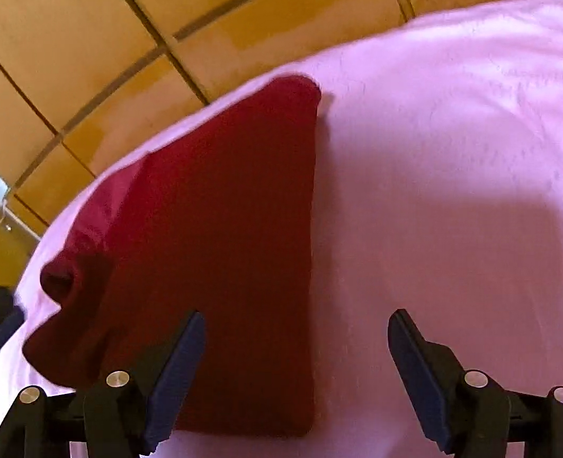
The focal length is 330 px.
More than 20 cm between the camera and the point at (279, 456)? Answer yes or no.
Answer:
no
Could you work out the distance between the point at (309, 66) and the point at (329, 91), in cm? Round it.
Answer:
11 cm
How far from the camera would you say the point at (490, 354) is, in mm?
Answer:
114 mm
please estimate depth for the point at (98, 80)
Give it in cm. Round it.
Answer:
52 cm
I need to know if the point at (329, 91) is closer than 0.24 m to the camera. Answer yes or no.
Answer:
no
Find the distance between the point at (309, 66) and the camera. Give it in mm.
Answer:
409 mm
